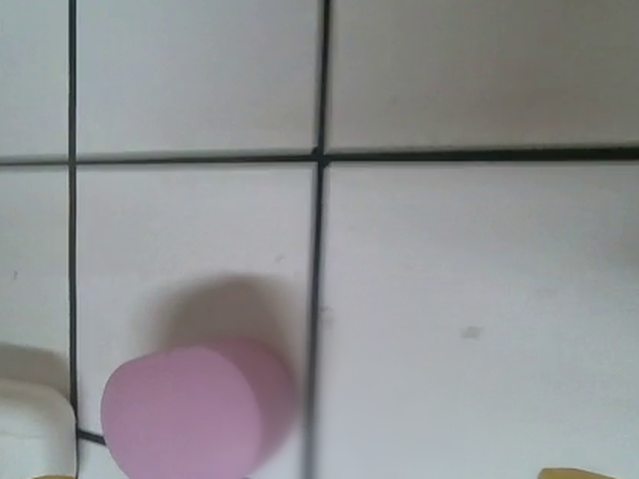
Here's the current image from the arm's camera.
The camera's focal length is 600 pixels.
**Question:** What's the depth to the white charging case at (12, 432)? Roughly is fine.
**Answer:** I'd say 8 inches.

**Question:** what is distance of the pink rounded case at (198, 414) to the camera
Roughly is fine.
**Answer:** 6 inches.

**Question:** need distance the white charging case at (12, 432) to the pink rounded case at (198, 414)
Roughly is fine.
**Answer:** I'd say 4 inches.

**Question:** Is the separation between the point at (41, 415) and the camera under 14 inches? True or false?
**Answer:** true

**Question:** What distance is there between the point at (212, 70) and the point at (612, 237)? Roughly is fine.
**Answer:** Approximately 5 inches.

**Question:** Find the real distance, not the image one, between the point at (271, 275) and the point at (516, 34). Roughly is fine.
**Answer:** 4 inches or so.

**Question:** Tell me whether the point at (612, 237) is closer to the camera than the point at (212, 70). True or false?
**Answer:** true

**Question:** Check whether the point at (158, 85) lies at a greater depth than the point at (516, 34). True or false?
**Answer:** true

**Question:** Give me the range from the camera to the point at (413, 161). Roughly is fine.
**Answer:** 6 inches.

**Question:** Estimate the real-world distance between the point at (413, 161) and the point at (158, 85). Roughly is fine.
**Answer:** roughly 4 inches

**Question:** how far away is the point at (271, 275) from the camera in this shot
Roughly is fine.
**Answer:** It's about 7 inches away.

